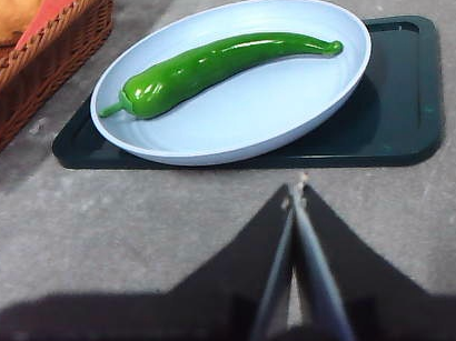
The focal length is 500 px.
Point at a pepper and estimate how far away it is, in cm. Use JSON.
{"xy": [154, 91], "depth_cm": 34.2}
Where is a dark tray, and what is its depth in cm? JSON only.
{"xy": [388, 123], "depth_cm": 31.1}
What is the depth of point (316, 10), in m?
0.399
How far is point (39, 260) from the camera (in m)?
0.282
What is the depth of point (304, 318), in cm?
11.3
